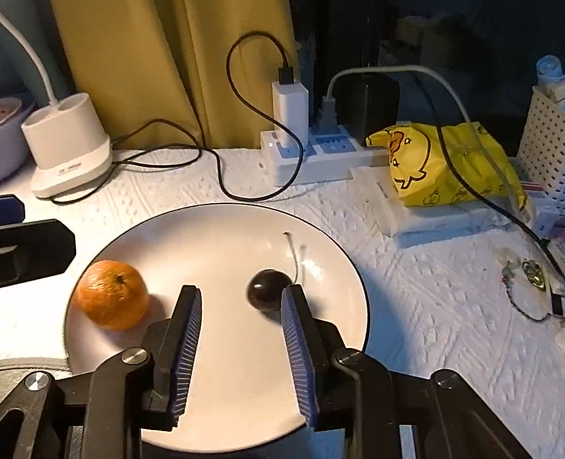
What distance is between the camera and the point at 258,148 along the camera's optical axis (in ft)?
1.212

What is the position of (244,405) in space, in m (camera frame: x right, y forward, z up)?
(-0.017, 0.156, -0.093)

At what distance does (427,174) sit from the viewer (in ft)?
0.791

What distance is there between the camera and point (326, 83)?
350 mm

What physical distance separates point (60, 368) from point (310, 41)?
401 mm

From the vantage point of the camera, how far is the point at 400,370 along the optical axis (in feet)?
0.587

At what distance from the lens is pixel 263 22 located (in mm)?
260

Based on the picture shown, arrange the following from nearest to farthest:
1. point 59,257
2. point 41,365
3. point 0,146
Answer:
point 59,257, point 41,365, point 0,146

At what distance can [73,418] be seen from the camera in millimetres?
60

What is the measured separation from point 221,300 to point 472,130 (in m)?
0.264

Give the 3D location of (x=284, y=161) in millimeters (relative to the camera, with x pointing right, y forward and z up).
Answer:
(2, 301, 62)

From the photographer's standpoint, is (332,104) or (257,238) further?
(332,104)

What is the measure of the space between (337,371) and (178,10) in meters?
0.326

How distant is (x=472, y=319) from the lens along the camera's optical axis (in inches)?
7.92

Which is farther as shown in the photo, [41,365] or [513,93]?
[513,93]

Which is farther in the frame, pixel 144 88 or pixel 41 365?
pixel 144 88

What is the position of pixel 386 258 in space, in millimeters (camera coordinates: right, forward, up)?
(80, 245, -22)

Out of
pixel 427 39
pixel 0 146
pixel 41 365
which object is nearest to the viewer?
pixel 41 365

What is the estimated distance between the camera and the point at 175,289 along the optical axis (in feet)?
0.697

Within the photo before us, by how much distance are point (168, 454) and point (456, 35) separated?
539mm

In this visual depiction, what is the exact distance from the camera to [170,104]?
0.336 metres

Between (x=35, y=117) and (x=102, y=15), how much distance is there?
150 millimetres

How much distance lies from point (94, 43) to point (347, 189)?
0.305 meters
